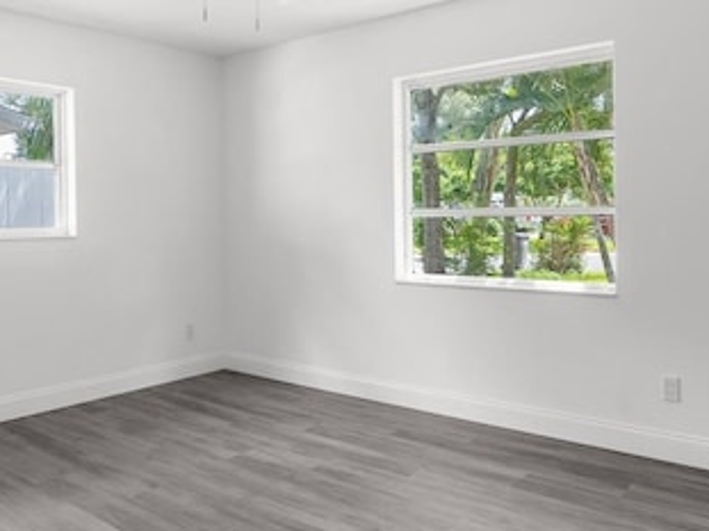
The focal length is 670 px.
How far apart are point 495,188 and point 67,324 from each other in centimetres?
306

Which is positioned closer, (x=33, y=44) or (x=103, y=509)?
(x=103, y=509)

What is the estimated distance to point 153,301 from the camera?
5.21 m

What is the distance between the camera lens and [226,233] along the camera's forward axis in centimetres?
571

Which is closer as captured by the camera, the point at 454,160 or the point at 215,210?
the point at 454,160

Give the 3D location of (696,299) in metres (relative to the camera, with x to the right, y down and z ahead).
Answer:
(1.73, 0.16, 3.45)

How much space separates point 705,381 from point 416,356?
1743 millimetres

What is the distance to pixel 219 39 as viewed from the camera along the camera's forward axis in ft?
16.5

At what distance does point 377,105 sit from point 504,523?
2.84 m

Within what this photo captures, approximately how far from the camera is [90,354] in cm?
481

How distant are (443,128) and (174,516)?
2868mm

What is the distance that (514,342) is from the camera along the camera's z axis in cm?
409

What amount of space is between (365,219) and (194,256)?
5.24 ft

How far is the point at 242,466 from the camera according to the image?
11.7 feet

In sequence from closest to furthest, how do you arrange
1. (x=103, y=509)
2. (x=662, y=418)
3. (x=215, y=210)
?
(x=103, y=509) < (x=662, y=418) < (x=215, y=210)

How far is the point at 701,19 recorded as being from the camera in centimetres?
332

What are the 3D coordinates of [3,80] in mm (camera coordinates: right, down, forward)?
(-2296, -1212, 4253)

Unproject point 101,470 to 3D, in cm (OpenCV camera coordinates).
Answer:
(-130, 104, 351)

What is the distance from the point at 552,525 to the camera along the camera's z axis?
9.44ft

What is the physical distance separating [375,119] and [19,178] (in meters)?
2.46

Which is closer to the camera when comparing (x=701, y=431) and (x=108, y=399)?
(x=701, y=431)

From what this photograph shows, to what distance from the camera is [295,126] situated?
202 inches

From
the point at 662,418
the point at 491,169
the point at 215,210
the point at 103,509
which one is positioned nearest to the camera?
the point at 103,509
